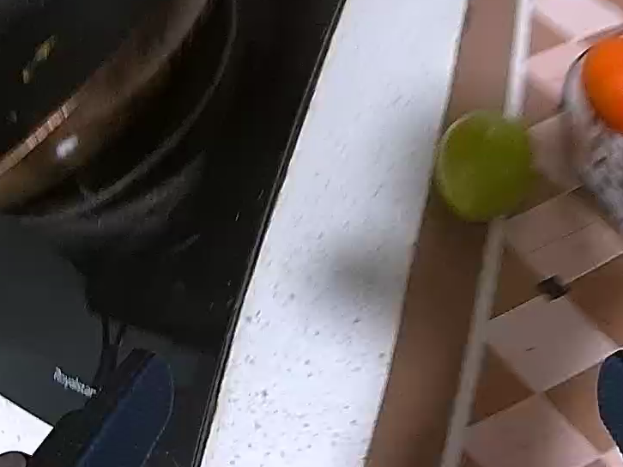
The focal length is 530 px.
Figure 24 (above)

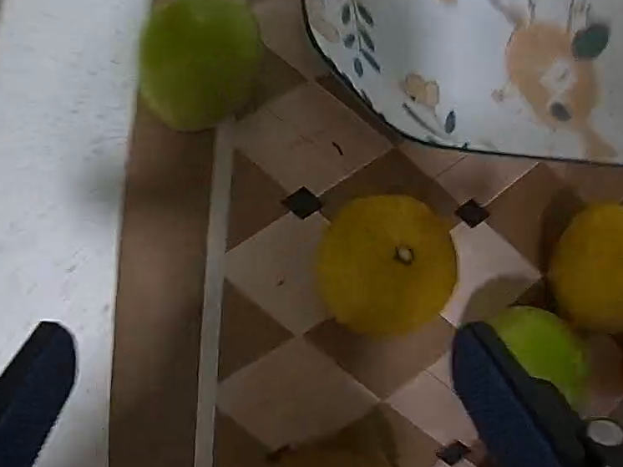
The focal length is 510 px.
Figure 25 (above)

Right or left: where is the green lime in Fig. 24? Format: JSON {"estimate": "right"}
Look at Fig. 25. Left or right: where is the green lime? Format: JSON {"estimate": "left"}
